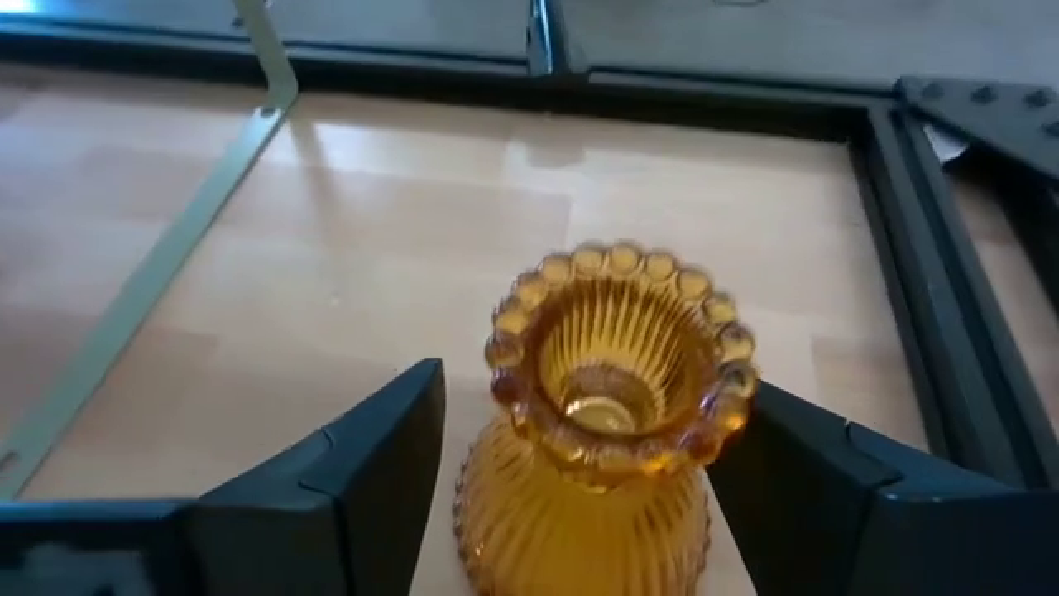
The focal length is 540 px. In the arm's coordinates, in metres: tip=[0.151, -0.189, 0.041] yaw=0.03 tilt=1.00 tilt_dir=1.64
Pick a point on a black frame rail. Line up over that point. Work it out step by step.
Black frame rail: pixel (927, 249)
Going straight down, the gripper lands at: (580, 386)
Offset right in the picture ≈ 0.123 m
Offset up in the picture ≈ 0.071 m
Picture right, in the arm's axes = (cos(yaw), sin(yaw)) = (cos(0.03), sin(0.03)) = (1.000, 0.030)
Picture up, in the arm's axes = (-sin(yaw), cos(yaw)) = (-0.030, 1.000)
Move = offset right · picture right + offset up · picture up = 0.123 · (1.000, 0.030) + 0.071 · (-0.030, 1.000) = (0.121, 0.075) m
Target = tip + move = (0.151, -0.189) + (0.121, 0.075) = (0.272, -0.114) m
Length of the move = √(0.121² + 0.075²) = 0.142 m
Already lined up (within 0.02 m)? 0.142 ≥ 0.02, so no
